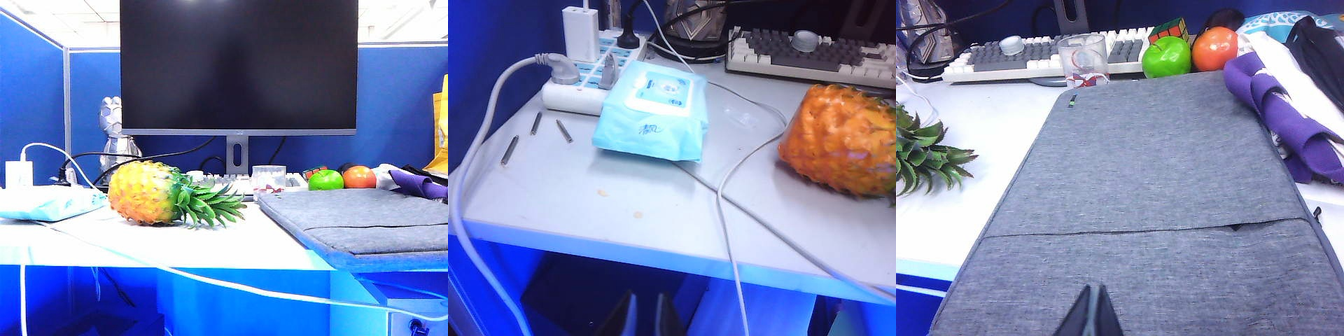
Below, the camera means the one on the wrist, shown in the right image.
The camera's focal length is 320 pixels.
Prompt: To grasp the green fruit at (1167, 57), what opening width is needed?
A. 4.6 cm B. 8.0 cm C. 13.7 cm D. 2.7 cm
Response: B

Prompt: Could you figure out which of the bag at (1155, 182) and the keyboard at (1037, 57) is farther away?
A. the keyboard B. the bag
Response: A

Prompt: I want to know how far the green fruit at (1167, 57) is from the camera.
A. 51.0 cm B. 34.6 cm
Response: A

